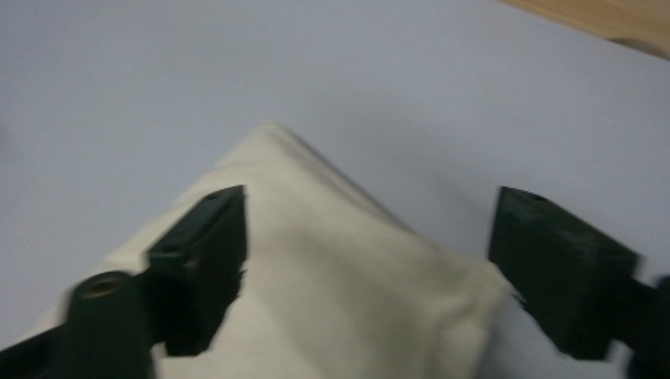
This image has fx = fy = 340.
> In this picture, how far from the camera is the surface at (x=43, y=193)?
About 20.1 cm.
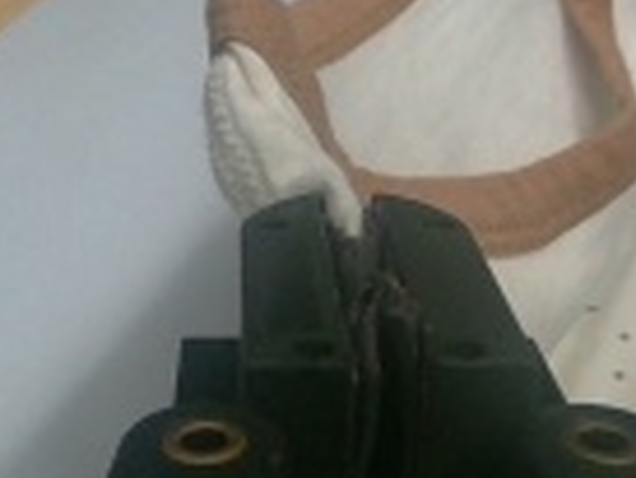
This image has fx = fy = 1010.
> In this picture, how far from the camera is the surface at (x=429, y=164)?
About 16.5 cm.
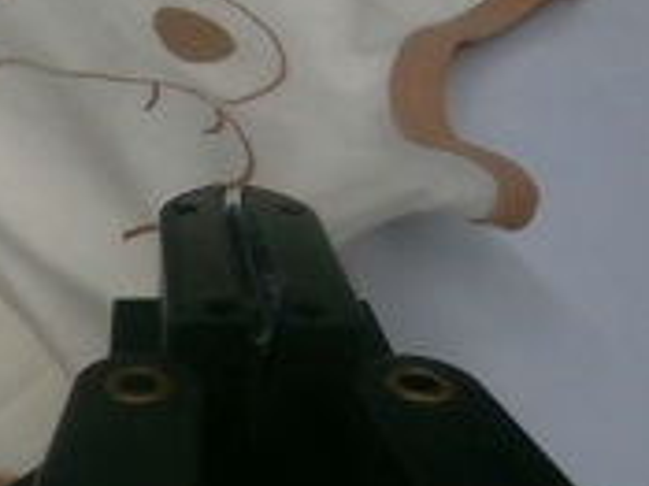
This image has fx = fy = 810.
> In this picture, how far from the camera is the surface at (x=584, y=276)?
About 20.3 cm.
